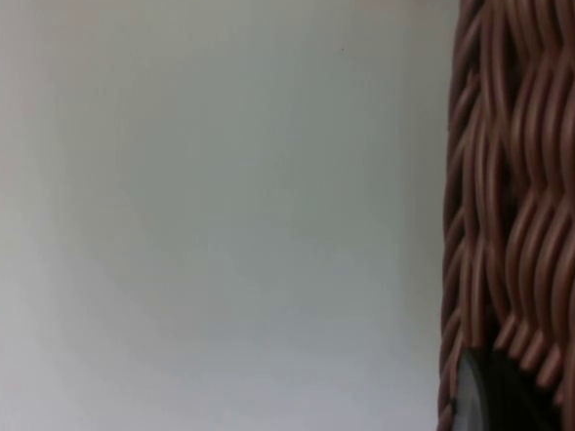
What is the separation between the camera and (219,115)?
26.7cm

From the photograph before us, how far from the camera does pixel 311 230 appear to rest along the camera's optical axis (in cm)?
28.6

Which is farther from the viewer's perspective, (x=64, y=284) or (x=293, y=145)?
(x=293, y=145)

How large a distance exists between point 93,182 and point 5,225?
0.124ft

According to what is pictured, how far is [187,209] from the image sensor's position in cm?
26.6

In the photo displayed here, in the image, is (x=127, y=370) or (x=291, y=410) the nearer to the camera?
(x=127, y=370)

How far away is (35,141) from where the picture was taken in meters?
0.244

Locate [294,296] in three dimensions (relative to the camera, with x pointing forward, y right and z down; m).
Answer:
(0.285, 0.003, 0.039)

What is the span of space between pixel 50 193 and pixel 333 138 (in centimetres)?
12.8

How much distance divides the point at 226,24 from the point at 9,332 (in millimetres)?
158

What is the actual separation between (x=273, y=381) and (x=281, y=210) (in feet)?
0.270

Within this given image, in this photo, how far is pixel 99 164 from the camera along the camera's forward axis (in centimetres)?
25.2

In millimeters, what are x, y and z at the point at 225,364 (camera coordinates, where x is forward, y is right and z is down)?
(277, -28, 69)

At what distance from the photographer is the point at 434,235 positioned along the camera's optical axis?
1.010 ft

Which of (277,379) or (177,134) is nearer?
(177,134)

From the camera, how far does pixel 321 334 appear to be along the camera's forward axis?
0.957 ft

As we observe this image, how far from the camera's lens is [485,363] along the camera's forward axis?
0.429 feet
